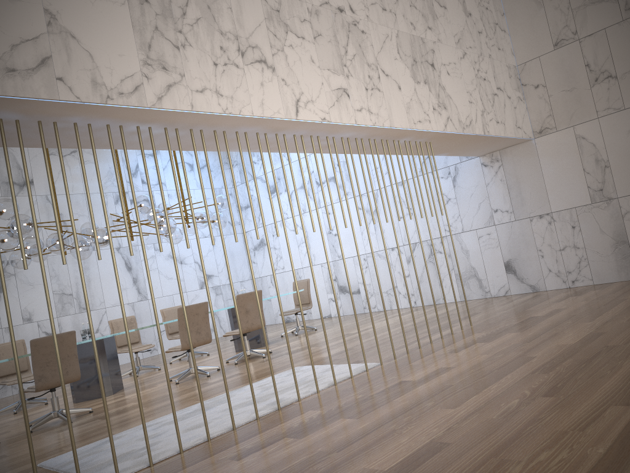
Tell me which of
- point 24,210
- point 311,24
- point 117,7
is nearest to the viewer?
point 117,7

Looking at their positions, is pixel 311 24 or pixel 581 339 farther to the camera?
pixel 311 24

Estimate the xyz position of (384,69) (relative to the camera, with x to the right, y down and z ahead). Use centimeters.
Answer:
(79, -192, 626)

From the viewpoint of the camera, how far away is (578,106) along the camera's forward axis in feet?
27.8

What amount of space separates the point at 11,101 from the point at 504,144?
7.48 meters

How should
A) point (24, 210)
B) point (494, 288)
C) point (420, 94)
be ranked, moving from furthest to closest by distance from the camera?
point (24, 210) → point (494, 288) → point (420, 94)

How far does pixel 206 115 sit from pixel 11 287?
798 cm

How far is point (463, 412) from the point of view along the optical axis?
138 inches

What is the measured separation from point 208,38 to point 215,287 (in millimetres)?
9703

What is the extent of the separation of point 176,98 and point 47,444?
3524mm

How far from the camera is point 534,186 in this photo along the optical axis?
9.06 metres

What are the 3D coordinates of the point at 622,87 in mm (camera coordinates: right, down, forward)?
(4532, -2187, 8031)

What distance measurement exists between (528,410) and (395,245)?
789 cm

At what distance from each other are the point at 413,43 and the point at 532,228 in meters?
4.06

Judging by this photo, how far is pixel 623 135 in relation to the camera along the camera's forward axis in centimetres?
808

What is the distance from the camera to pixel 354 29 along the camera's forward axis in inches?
236

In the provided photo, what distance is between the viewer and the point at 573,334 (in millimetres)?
5226

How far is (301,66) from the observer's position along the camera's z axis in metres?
5.25

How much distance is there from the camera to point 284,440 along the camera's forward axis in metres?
3.74

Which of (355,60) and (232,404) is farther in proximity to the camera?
(355,60)

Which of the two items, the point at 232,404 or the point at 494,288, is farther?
the point at 494,288

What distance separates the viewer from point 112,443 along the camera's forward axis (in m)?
3.60

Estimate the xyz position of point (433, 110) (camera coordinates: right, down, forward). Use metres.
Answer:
(1.49, -1.58, 6.86)
